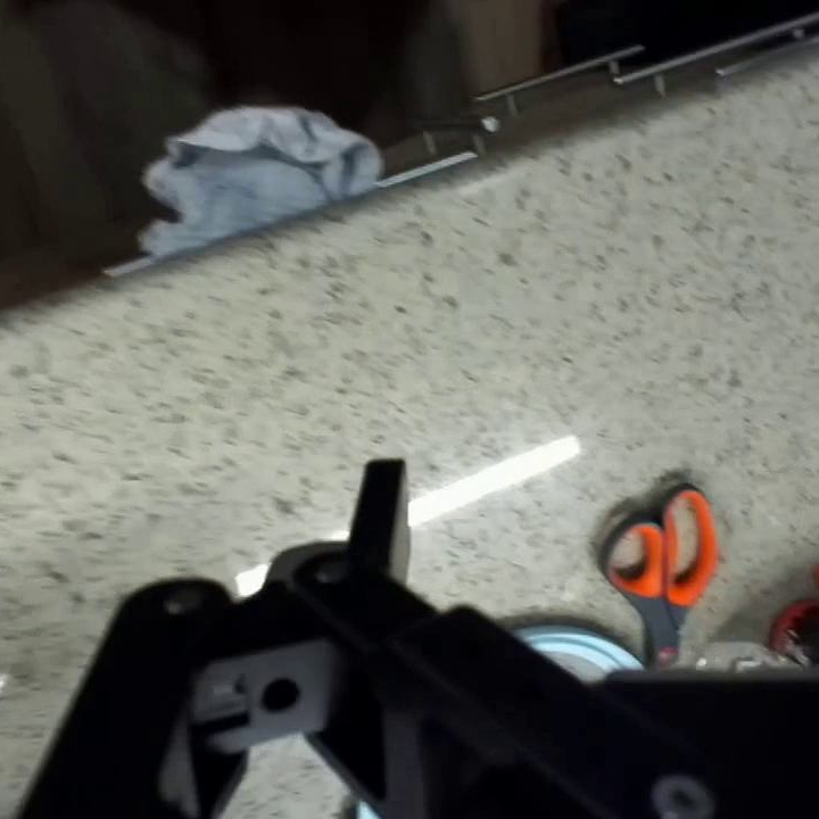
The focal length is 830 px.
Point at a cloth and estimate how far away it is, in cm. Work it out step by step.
Location: (267, 163)
Edge pixels: (154, 195), (358, 134)
Apparent span = sqrt((358 - 154)^2 + (195 - 134)^2) = 213 px
True span ≈ 11.4 cm
Depth = focal length * true span / apparent span = 830 * 11.4 / 213 = 44.4 cm
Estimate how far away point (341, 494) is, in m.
0.40
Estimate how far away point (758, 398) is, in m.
0.48
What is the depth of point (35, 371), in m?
0.34
